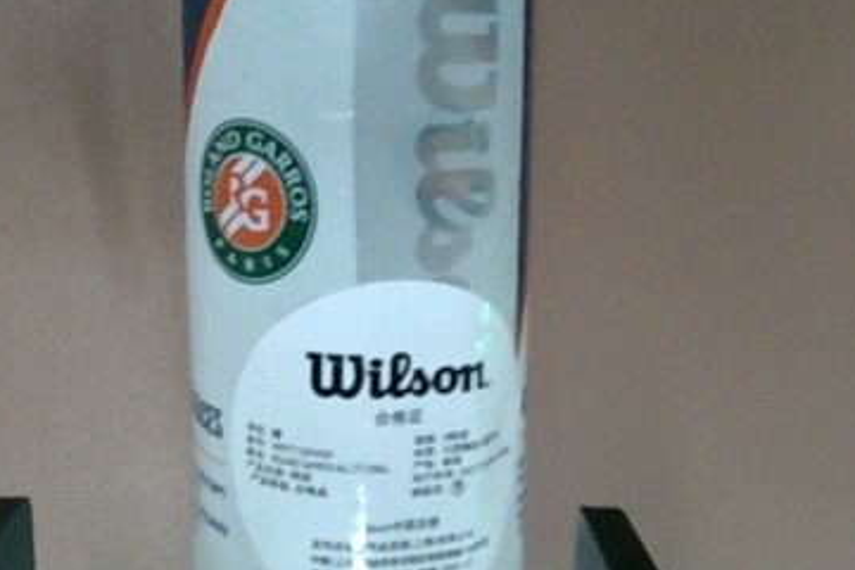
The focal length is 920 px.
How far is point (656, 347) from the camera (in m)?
0.256
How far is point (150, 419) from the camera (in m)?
0.243
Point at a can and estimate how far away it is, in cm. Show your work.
Location: (352, 226)
Edge pixels: (186, 205), (528, 205)
Span in the image = 528 − 186 = 342 px
True span ≈ 6.7 cm
Distance from the camera = focal length × true span / span in the image = 920 × 6.7 / 342 = 18.0 cm
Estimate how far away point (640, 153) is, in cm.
24.6
